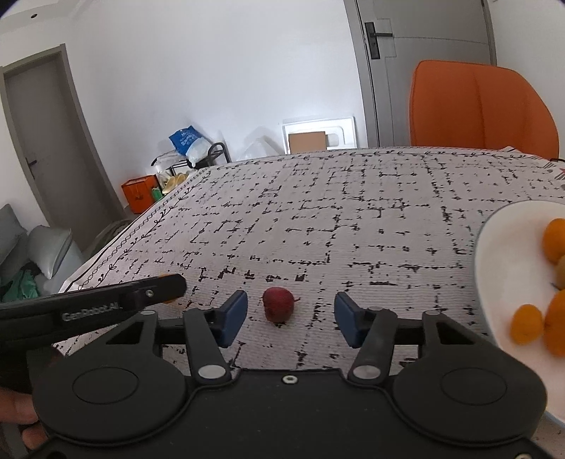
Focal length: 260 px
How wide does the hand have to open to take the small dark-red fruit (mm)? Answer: approximately 23 mm
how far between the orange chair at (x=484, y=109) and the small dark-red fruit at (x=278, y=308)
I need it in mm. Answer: approximately 726 mm
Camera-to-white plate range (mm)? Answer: approximately 139 mm
